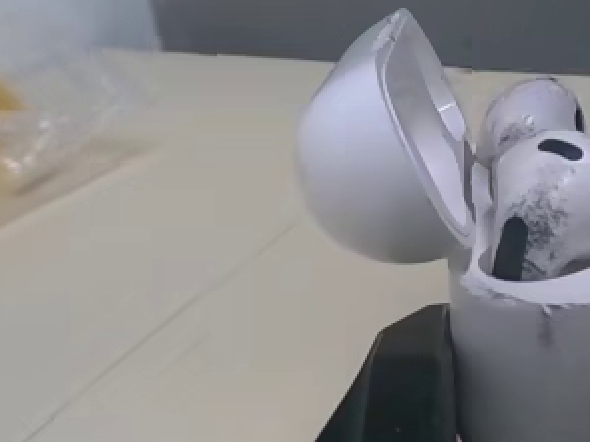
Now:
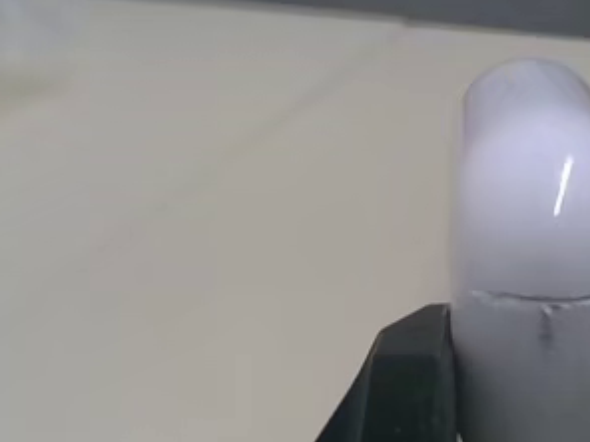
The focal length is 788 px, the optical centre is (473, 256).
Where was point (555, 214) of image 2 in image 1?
moved
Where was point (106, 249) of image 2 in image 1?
[194, 297]
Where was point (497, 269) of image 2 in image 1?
moved
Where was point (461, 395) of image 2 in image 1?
on the gripper
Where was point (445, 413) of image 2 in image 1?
on the gripper
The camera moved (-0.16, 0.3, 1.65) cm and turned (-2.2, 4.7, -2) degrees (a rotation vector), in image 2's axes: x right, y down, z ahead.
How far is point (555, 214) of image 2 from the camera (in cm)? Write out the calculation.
In image 1: it moved, so can't triangulate
Estimated depth ≈ 7.1 cm
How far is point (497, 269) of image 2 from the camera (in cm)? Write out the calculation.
In image 1: it moved, so can't triangulate
Estimated depth ≈ 7.3 cm
